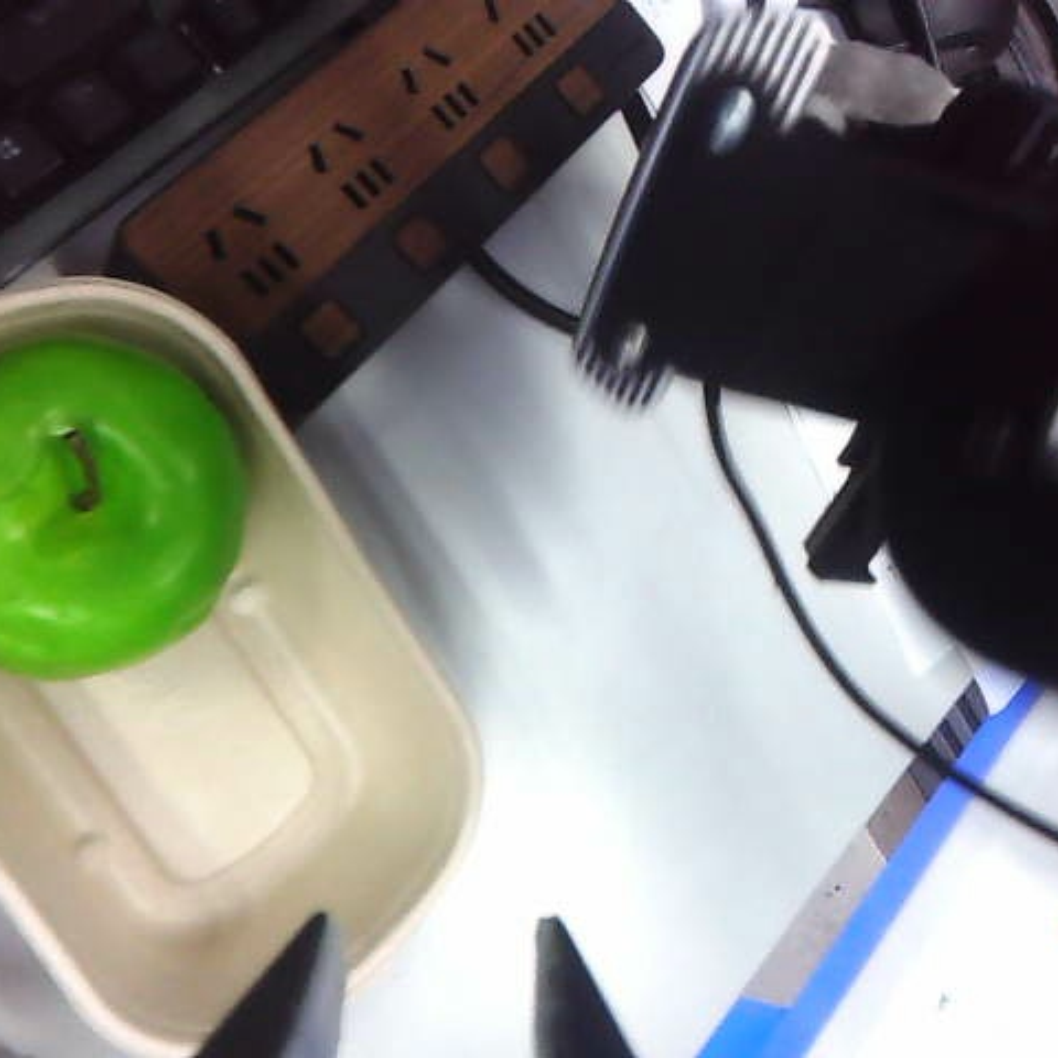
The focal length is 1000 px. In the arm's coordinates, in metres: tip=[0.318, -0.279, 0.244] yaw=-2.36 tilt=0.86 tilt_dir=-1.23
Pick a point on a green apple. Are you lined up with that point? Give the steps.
Green apple: at (58, 505)
Going straight down, the gripper lands at: (157, 825)
Gap right in the image ≈ -0.036 m
Gap up in the image ≈ 0.070 m
Image right, in the arm's axes = (cos(yaw), sin(yaw)) = (cos(-2.36), sin(-2.36)) = (-0.710, -0.704)
Image up, in the arm's axes = (-sin(yaw), cos(yaw)) = (0.704, -0.710)
Move = gap right × image right + gap up × image up = -0.036 × (-0.710, -0.704) + 0.070 × (0.704, -0.710) = (0.075, -0.024) m
Target = tip + move = (0.318, -0.279) + (0.075, -0.024) = (0.393, -0.303) m
Distance to move = √(0.075² + (-0.024)²) = 0.079 m
Lined up (within 0.02 m)? 0.079 ≥ 0.02, so no
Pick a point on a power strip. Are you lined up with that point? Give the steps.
Power strip: at (311, 232)
Going straight down, the gripper lands at: (157, 825)
Gap right in the image ≈ 0.019 m
Gap up in the image ≈ 0.167 m
Image right, in the arm's axes = (cos(yaw), sin(yaw)) = (cos(-2.36), sin(-2.36)) = (-0.710, -0.704)
Image up, in the arm's axes = (-sin(yaw), cos(yaw)) = (0.704, -0.710)
Move = gap right × image right + gap up × image up = 0.019 × (-0.710, -0.704) + 0.167 × (0.704, -0.710) = (0.104, -0.132) m
Target = tip + move = (0.318, -0.279) + (0.104, -0.132) = (0.422, -0.411) m
Distance to move = √(0.104² + (-0.132)²) = 0.168 m
Lined up (within 0.02 m)? 0.168 ≥ 0.02, so no
